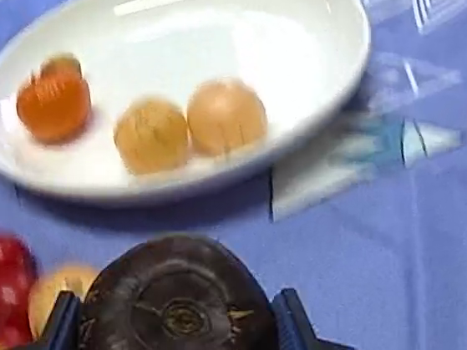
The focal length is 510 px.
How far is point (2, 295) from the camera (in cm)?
21.2
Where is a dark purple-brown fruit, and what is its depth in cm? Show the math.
Pixel: (175, 320)
Edges: (79, 344), (273, 320)
Apparent size = sqrt((273 - 79)^2 + (344 - 320)^2) = 195 px
Real size ≈ 4.4 cm
Distance from the camera = focal length * real size / apparent size = 510 * 4.4 / 195 = 11.5 cm
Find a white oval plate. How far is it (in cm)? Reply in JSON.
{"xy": [277, 26], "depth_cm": 34.7}
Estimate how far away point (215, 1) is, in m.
0.382
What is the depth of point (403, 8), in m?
0.338
